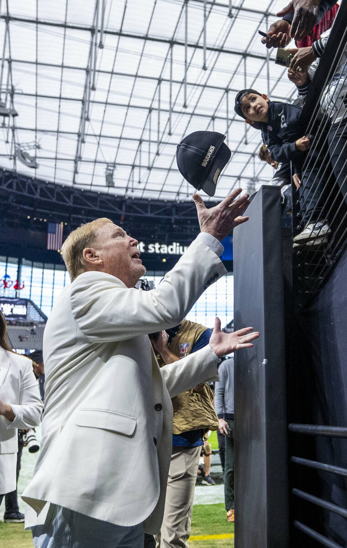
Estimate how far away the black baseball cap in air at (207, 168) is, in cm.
209.0
